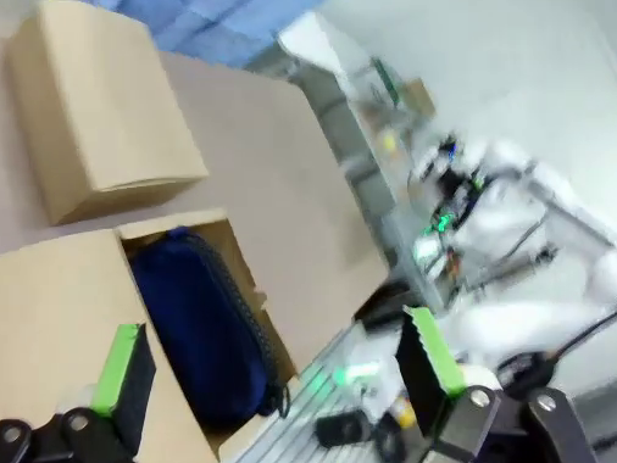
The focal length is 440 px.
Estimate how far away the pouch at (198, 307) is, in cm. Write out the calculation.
Real size ≈ 21.1 cm
Opposite edges: (165, 235), (249, 419)
Apparent size = sqrt((249 - 165)^2 + (419 - 235)^2) = 202 px
Distance = focal length * real size / apparent size = 440 * 21.1 / 202 = 46.0 cm
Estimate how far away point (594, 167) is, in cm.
242.3
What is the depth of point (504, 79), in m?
2.75
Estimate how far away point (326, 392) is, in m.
0.94
